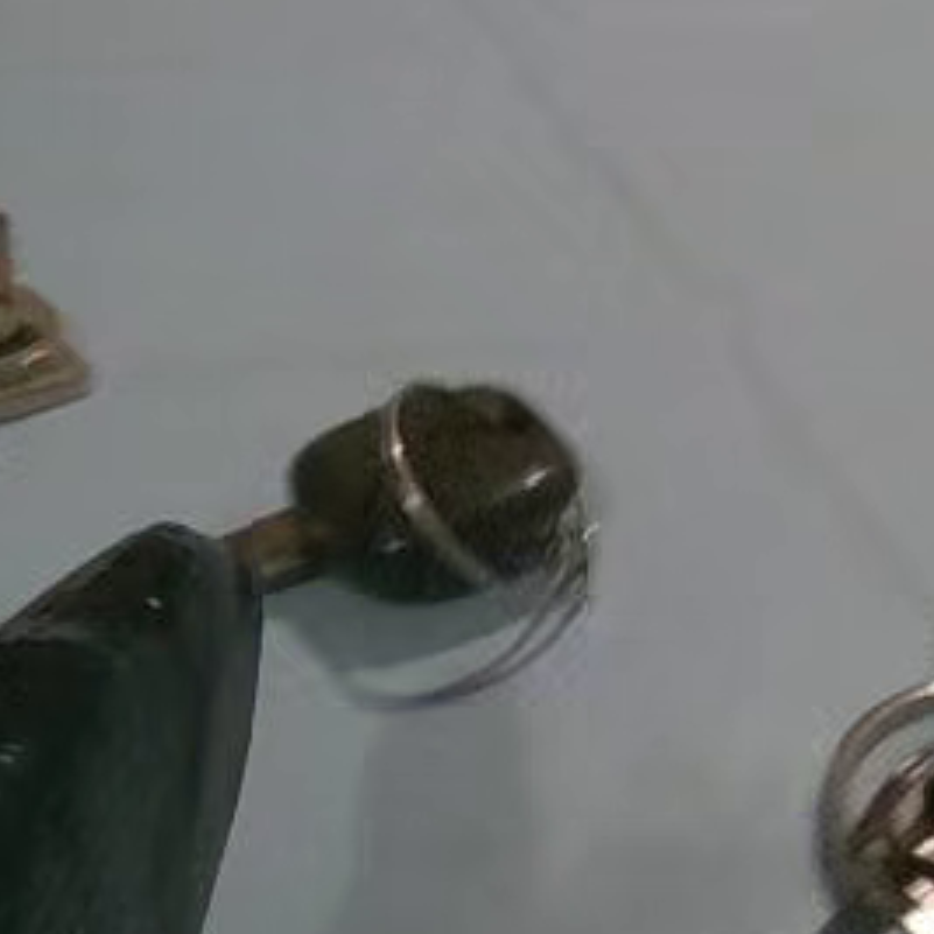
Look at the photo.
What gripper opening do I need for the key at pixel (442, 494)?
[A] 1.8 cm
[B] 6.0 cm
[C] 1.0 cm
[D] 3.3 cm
[D] 3.3 cm
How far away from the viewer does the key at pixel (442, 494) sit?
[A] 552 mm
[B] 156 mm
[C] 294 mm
[B] 156 mm
